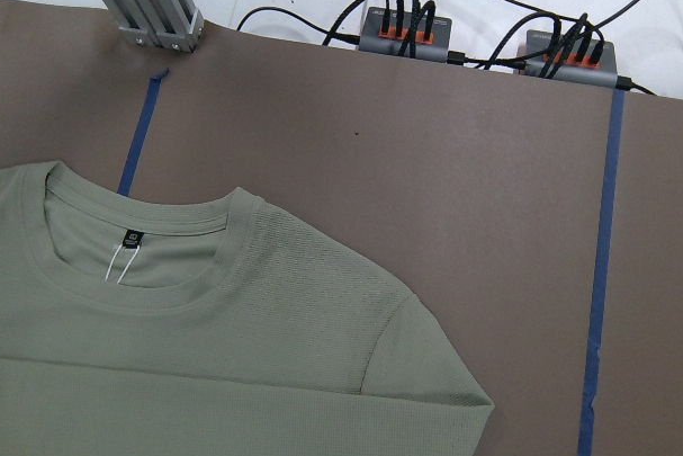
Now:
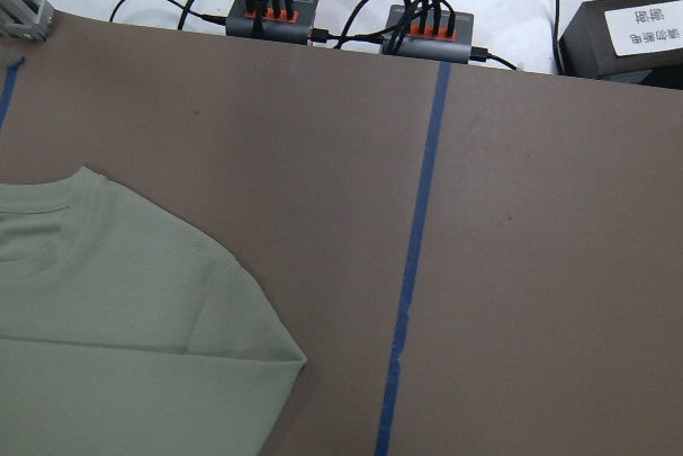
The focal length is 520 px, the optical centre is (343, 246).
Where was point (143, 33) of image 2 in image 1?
[297, 48]
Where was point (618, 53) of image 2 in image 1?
out of view
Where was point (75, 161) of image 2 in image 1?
[228, 181]
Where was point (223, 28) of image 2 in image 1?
[356, 47]
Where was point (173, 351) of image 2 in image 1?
[345, 391]
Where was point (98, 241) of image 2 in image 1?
[257, 268]
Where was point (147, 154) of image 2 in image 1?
[307, 176]
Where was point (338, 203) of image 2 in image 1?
[515, 233]
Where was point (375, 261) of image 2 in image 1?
[560, 297]
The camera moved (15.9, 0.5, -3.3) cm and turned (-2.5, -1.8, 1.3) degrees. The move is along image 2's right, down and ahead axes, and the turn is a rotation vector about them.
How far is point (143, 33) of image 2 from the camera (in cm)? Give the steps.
In image 1: (297, 48)
Lens distortion: small
Without the rotation = (297, 48) rotated by (2.5, 1.8, -1.3) degrees = (308, 23)
Shift in x = 308 - 143 = 165 px
Pixels from centre = 308 - 343 = -35 px
Depth = (focal length * move right - pixels from centre * move ahead) / shift = (520 * 15.9 - (-35) * (-3.3)) / 165 = (8268 - 115.5) / 165 = 8152.5 / 165 = 49.4 cm
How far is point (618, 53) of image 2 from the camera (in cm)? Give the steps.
In image 1: out of view, so can't triangulate
Estimated depth ≈ 49.8 cm
